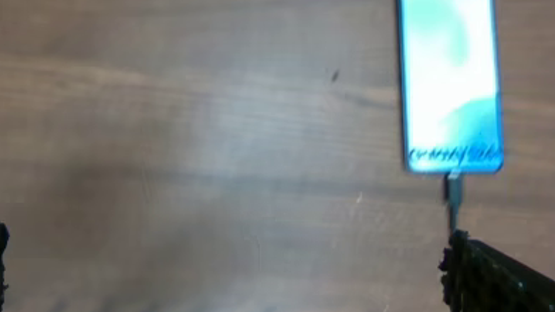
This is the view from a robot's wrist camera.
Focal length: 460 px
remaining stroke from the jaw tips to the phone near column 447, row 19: 27.5 centimeters
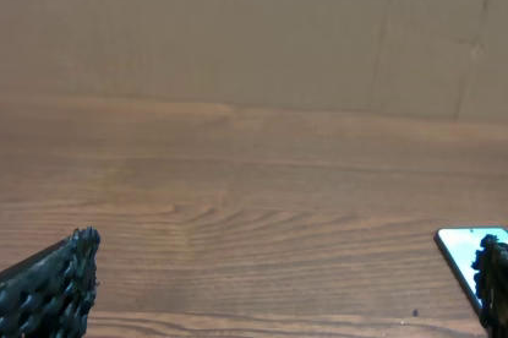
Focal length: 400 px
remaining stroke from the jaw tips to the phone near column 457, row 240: 21.7 centimeters
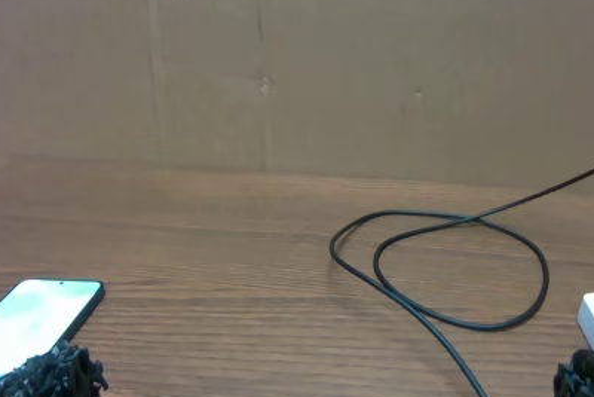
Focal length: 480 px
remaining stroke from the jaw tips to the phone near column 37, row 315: 22.4 centimeters
